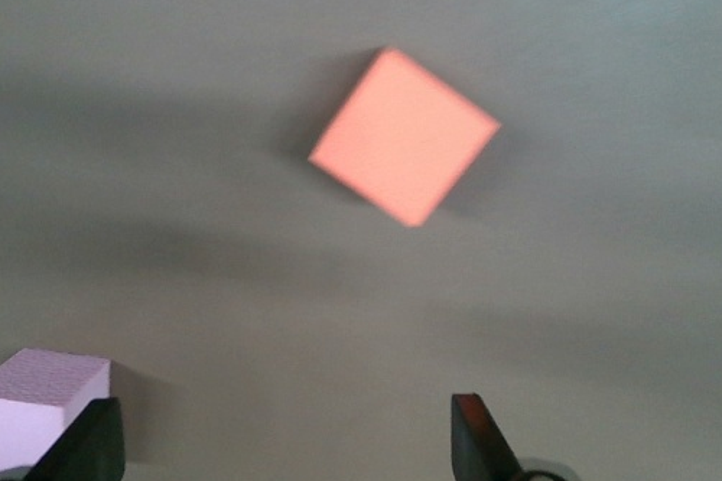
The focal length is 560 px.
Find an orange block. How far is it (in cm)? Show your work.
Location: (406, 133)
Opposite edges: (364, 196), (444, 83)
Apparent span = sqrt((444 - 364)**2 + (196 - 83)**2) = 138 px
Physical span ~ 6.0 cm
Depth = focal length * physical span / apparent span = 560 * 6.0 / 138 = 24.3 cm
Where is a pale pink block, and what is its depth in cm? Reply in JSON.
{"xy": [25, 403], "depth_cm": 30.7}
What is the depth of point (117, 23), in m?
0.31
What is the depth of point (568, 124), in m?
0.30
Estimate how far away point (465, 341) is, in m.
0.34
